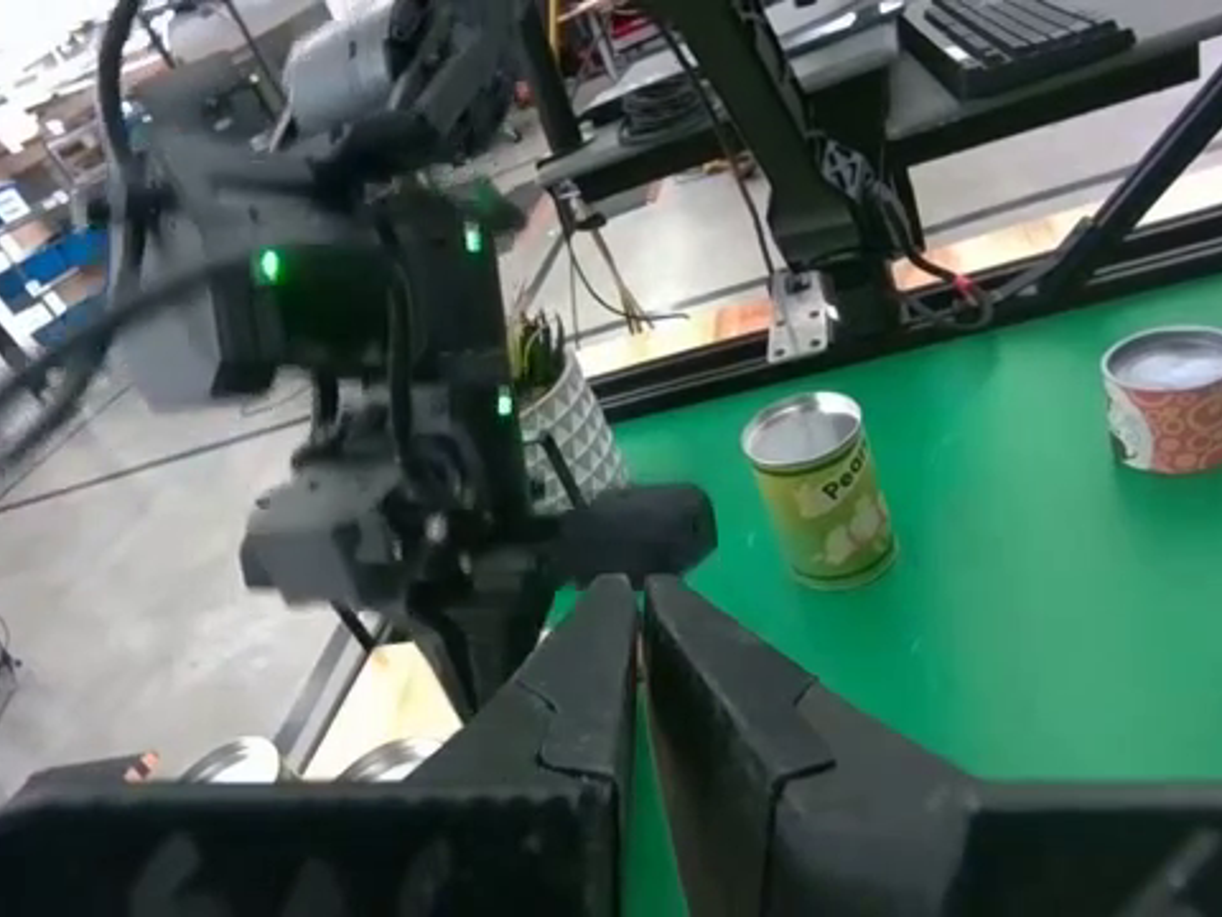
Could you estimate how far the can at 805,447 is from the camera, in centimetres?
48.1cm

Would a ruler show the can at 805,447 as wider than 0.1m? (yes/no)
no

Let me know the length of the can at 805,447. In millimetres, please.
118mm

